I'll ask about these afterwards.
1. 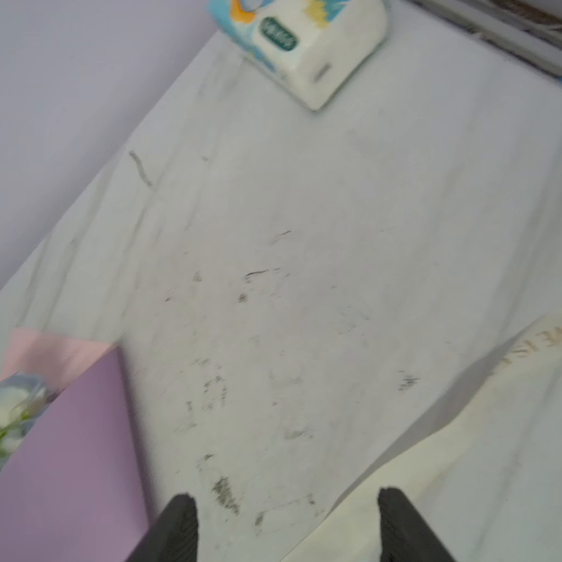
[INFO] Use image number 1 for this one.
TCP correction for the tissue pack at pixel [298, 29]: 1.6 cm to the right, then 13.0 cm up
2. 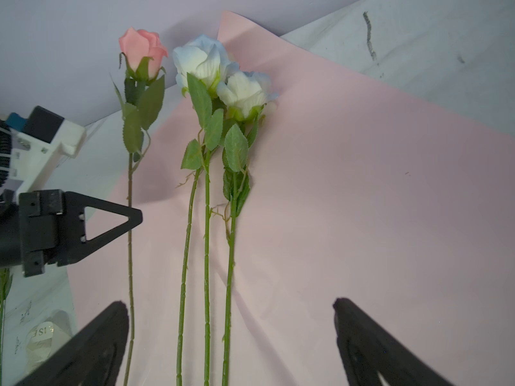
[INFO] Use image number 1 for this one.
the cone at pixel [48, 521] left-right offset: 17.1 cm to the left
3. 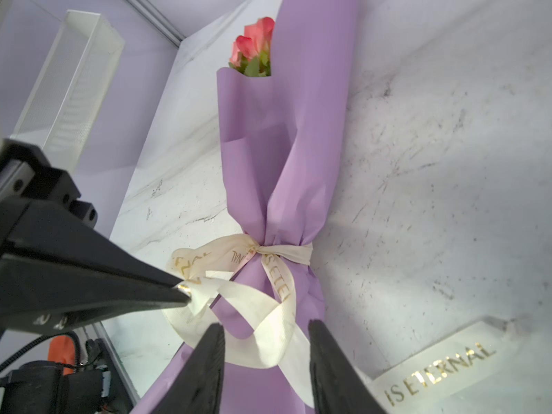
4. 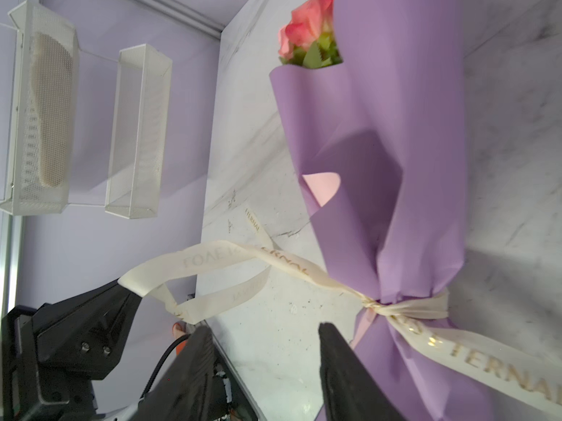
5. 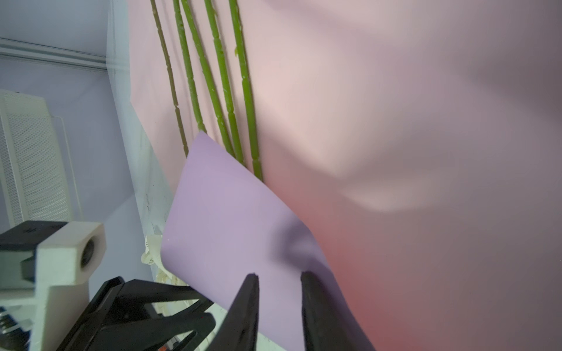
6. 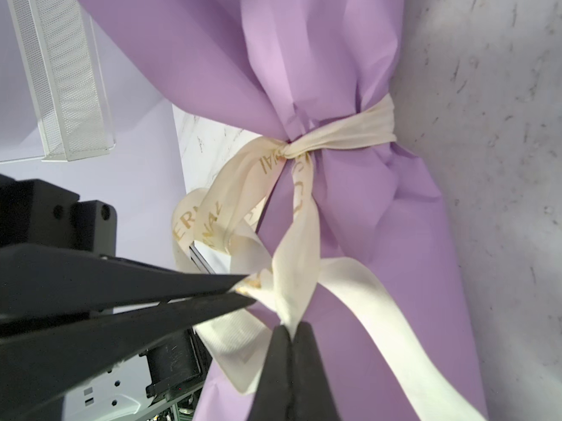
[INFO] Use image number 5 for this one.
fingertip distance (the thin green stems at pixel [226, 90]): 12.1 cm
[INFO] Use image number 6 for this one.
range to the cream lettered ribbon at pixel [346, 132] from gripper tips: 7.7 cm
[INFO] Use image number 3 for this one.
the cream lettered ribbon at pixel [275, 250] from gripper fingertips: 10.0 cm
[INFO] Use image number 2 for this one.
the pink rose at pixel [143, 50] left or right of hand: left
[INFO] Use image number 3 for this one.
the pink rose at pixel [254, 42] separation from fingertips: 32.4 cm
